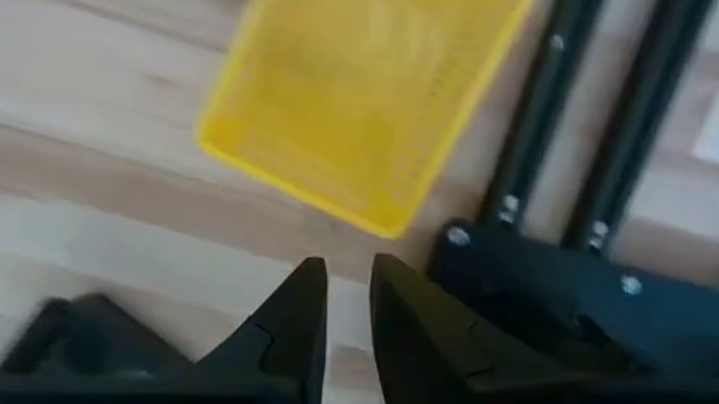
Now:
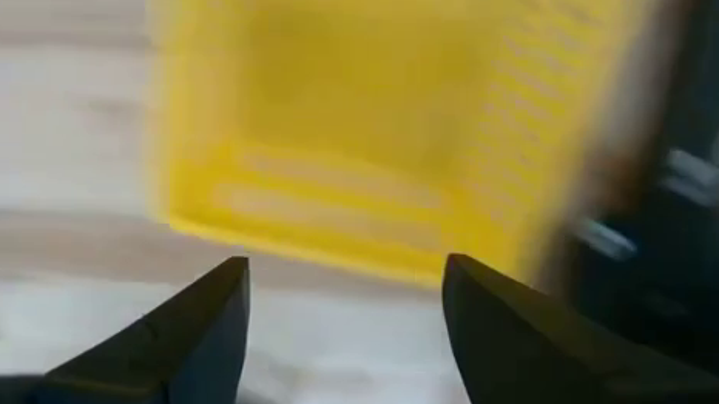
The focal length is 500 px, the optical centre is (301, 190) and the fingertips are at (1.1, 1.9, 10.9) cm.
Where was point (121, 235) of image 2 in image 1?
[126, 176]
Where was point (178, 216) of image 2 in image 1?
[209, 145]
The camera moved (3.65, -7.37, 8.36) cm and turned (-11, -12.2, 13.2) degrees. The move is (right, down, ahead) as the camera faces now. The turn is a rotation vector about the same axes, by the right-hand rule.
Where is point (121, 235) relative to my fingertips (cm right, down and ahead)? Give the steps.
In image 1: (126, 176)
Lens distortion: small
With the camera's turn undone = (126, 176) rotated by (11, 12.2, -13.2) degrees = (227, 109)
Shift in y = 109 - 235 = -126 px
Pixels from centre = 109 - 190 = -81 px
Depth = (focal length * move down - pixels from centre * move ahead) / shift = (500 * (-7.37) - (-81) * 8.36) / (-126) = (-3685 - (-677.16)) / (-126) = -3007.84 / (-126) = 23.9 cm
Right of the camera = (x - centre x) * depth / focal length = (121 - 301) * 23.9 / 500 = -8.6 cm
Down from the camera = (y - centre y) * depth / focal length = (235 - 190) * 23.9 / 500 = 2.2 cm
Offset = (right, down, depth) - fingertips = (-8.6, 2.2, 23.9) - (1.1, 1.9, 10.9) = (-9.7, 0.3, 13.0) cm
Would the fingertips close on that exact spot? no
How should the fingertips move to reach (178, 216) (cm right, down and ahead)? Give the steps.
In image 1: (209, 145)
Lens distortion: small
With the camera's turn undone = (209, 145) rotated by (11, 12.2, -13.2) degrees = (296, 58)
Shift in y = 58 - 216 = -158 px
Pixels from centre = 58 - 190 = -132 px
Depth = (focal length * move down - pixels from centre * move ahead) / shift = (500 * (-7.37) - (-132) * 8.36) / (-158) = (-3685 - (-1103.52)) / (-158) = -2581.48 / (-158) = 16.3 cm
Right of the camera = (x - centre x) * depth / focal length = (178 - 301) * 16.3 / 500 = -4.0 cm
Down from the camera = (y - centre y) * depth / focal length = (216 - 190) * 16.3 / 500 = 0.8 cm
Offset = (right, down, depth) - fingertips = (-4.0, 0.8, 16.3) - (1.1, 1.9, 10.9) = (-5.1, -1.1, 5.4) cm
Would the fingertips close on that exact spot? no
